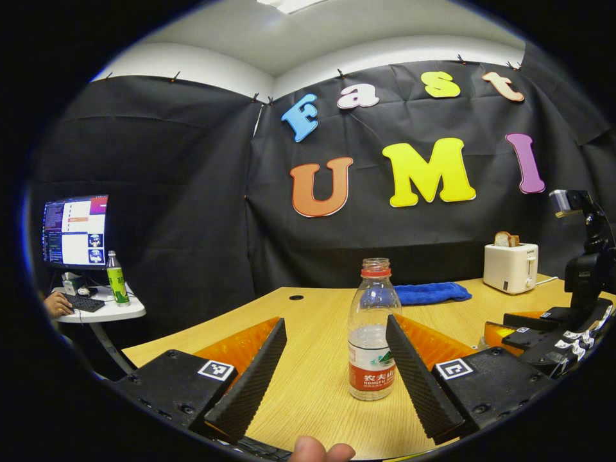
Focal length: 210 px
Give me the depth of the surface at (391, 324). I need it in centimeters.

12.1 centimeters.

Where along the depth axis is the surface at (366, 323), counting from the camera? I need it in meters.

0.163 meters.

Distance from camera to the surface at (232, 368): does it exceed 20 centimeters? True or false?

False.

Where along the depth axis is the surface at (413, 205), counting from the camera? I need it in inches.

24.9 inches.

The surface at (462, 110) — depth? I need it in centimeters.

53.7 centimeters.

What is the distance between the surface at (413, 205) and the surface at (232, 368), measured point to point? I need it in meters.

0.713 meters.

